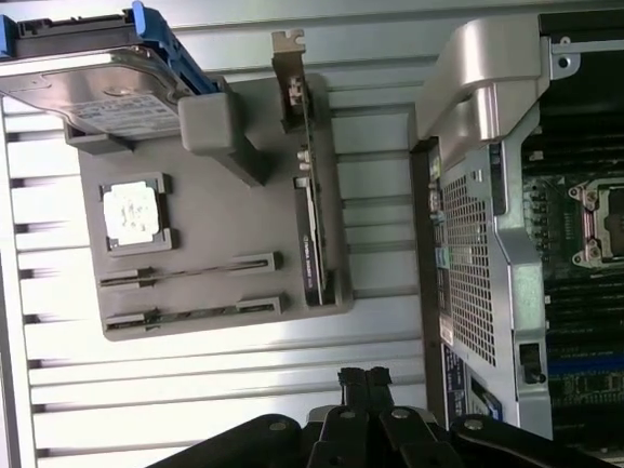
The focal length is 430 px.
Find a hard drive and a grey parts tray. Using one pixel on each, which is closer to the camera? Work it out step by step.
Hard drive: pixel (114, 75), depth ≈ 23.3 cm
Grey parts tray: pixel (220, 267), depth ≈ 35.6 cm
Comparison: 23.3 < 35.6
Closer: hard drive
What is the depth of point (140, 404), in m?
0.373
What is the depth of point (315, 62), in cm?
37.0
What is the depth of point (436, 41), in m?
0.370
